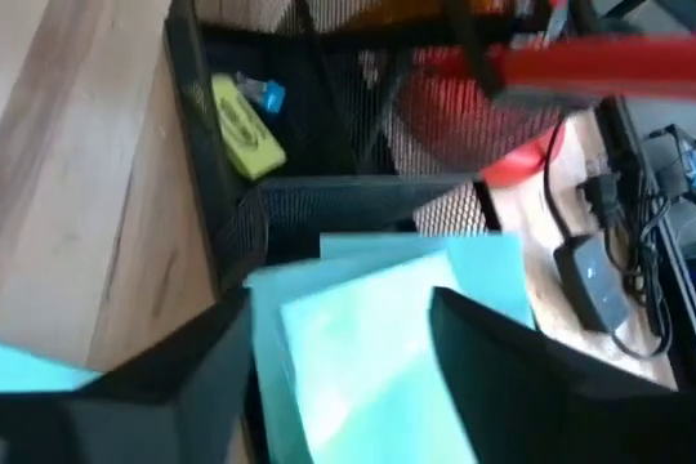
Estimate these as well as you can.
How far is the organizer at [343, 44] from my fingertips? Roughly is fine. 11 centimetres.
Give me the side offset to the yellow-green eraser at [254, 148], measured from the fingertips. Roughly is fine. Left: 3 centimetres.
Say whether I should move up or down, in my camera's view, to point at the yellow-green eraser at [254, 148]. Up.
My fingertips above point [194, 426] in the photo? Yes.
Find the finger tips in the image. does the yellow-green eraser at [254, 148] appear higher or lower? Higher.
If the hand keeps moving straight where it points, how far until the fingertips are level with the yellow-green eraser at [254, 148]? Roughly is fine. 8 centimetres.
